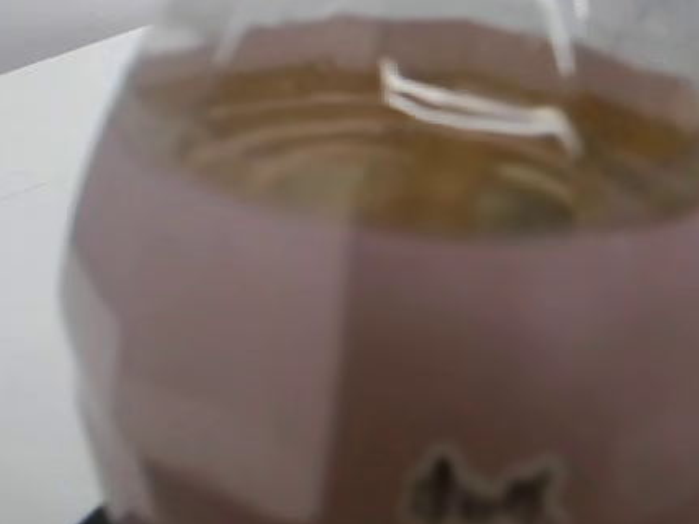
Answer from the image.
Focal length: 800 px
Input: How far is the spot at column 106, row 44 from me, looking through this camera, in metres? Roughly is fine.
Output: The distance between the lens and the spot at column 106, row 44 is 0.63 m.
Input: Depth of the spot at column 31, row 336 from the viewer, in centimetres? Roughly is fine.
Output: The camera sees the spot at column 31, row 336 at a depth of 32 cm.
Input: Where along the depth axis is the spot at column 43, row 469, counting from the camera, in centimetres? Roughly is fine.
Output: Measured from the camera, the spot at column 43, row 469 is 26 cm away.
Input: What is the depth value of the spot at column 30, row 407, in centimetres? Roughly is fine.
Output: Relative to the camera, the spot at column 30, row 407 sits at a depth of 29 cm.
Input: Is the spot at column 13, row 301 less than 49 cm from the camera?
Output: Yes
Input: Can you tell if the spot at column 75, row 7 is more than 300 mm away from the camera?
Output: Yes
